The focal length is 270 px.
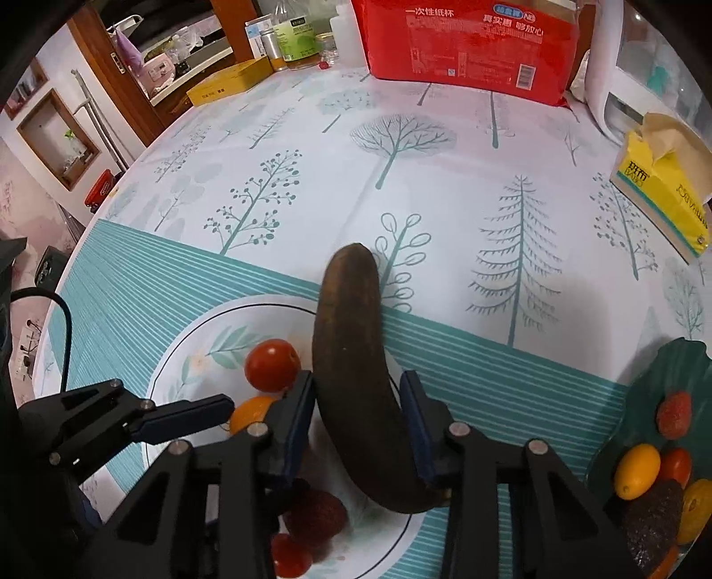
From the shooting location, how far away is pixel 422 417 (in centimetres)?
8.7

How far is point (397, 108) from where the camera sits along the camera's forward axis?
240mm

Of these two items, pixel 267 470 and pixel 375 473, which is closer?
pixel 267 470

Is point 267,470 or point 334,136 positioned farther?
point 334,136

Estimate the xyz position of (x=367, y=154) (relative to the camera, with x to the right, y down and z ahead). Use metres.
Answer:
(0.009, -0.132, 0.211)

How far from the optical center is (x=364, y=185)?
0.639 feet

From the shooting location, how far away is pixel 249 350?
157mm

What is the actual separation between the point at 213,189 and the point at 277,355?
206mm

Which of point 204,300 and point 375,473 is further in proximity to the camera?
point 204,300

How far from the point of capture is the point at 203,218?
216mm

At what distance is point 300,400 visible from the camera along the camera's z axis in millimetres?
97

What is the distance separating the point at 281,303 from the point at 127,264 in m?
0.221

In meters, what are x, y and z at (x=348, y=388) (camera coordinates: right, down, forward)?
(-0.004, 0.033, 0.106)

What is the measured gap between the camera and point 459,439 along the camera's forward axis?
73 mm

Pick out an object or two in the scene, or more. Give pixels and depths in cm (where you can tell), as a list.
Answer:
- green leaf dish (658, 382)
- dark brown banana (351, 379): 10.8 cm
- small tomato (292, 554)
- strawberry (316, 516): 9.5 cm

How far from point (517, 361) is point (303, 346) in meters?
0.121

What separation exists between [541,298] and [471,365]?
6.4 centimetres

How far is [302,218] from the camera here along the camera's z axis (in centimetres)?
19.2
